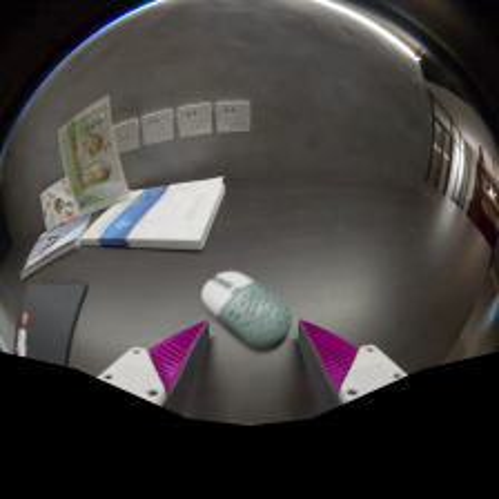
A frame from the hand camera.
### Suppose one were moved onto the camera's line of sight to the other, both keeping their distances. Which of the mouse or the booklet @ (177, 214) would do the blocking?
The mouse.

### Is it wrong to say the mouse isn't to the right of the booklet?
Yes.

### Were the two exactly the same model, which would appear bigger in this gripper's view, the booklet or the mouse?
The mouse.

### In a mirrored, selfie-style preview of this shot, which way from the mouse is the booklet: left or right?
Right.

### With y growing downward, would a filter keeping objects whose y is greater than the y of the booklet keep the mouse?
Yes.

